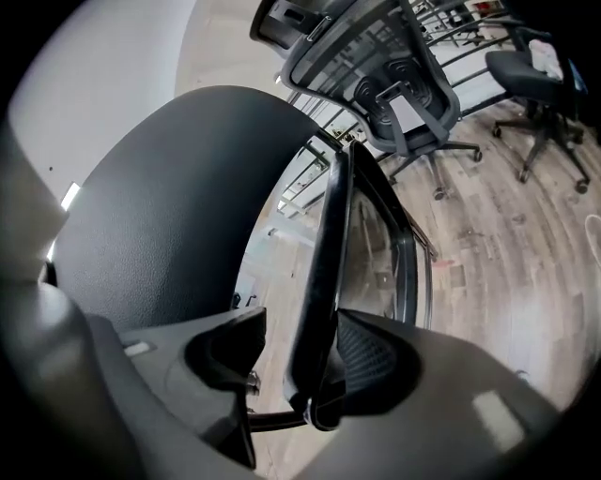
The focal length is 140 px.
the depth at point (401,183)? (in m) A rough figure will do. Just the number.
0.90

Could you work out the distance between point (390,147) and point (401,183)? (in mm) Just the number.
450

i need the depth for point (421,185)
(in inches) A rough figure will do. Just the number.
30

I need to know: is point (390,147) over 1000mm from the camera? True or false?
false

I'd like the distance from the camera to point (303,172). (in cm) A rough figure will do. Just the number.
170

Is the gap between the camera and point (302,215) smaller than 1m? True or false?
false

